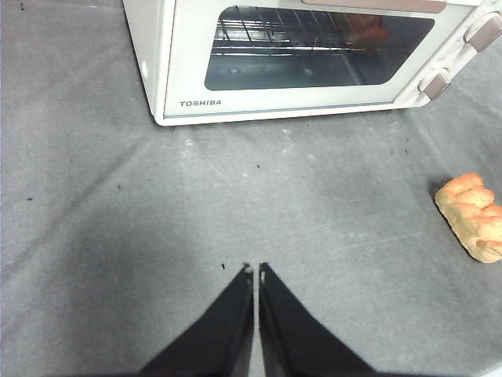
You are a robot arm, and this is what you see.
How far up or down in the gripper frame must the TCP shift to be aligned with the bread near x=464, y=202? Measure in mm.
down by 86

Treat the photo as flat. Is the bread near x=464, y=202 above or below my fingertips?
above

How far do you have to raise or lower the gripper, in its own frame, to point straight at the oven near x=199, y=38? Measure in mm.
up by 83

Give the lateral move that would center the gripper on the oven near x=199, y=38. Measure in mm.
left by 43

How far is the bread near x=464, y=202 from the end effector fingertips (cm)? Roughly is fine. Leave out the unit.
37

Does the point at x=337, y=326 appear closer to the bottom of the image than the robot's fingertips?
yes

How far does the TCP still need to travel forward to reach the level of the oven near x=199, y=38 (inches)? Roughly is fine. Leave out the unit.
7

